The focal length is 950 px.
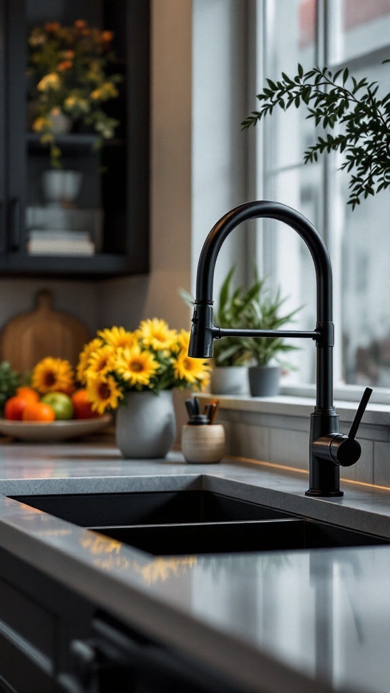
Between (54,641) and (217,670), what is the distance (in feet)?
1.53

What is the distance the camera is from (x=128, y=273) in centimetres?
275

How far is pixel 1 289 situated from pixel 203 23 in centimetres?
102

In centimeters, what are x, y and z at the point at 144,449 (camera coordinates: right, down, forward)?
(-12, 24, 216)

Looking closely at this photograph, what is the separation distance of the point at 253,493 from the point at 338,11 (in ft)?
3.88

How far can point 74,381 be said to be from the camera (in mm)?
2855

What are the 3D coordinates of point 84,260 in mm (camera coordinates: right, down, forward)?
(-308, -240, 2637)

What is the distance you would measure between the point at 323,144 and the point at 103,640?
795 millimetres

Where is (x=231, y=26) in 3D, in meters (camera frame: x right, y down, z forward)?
(0.10, -0.86, 2.53)

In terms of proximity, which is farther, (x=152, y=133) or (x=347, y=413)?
(x=152, y=133)

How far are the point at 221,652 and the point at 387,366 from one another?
4.50 ft

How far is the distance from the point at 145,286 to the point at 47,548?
1.65 metres

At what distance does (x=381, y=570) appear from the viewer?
40.1 inches

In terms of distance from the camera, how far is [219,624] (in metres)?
0.77

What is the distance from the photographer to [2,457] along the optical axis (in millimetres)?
2219

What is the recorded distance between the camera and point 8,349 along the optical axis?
9.59 feet

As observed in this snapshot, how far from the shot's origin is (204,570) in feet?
3.30

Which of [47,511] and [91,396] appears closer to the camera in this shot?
[47,511]

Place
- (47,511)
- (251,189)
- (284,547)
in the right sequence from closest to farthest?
1. (284,547)
2. (47,511)
3. (251,189)

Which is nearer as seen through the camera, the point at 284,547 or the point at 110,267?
the point at 284,547

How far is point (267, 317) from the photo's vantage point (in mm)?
2277

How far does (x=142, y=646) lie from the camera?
864 millimetres

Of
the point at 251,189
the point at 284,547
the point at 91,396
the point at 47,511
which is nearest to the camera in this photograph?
the point at 284,547
